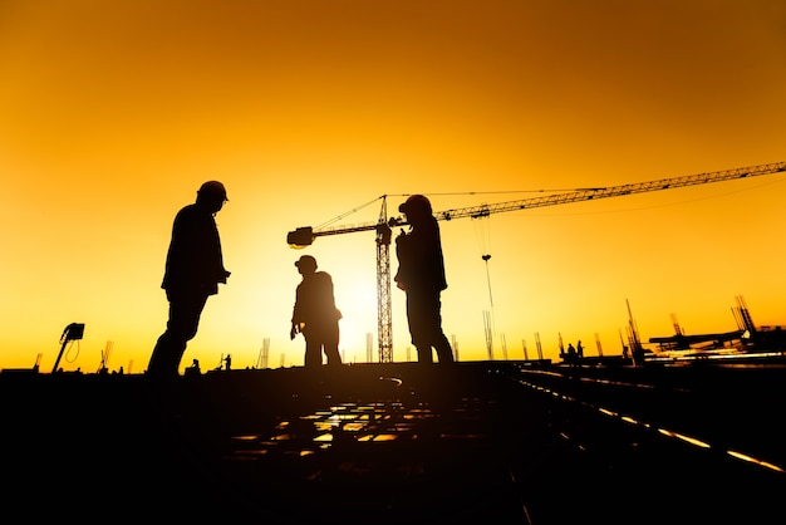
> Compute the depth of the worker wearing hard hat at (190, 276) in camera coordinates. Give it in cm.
332.3 cm.
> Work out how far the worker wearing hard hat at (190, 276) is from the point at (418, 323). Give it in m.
2.168 m.
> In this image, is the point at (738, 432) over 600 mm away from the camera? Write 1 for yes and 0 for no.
1
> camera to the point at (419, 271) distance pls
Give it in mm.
4061 mm.
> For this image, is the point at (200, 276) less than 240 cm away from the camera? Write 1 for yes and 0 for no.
0
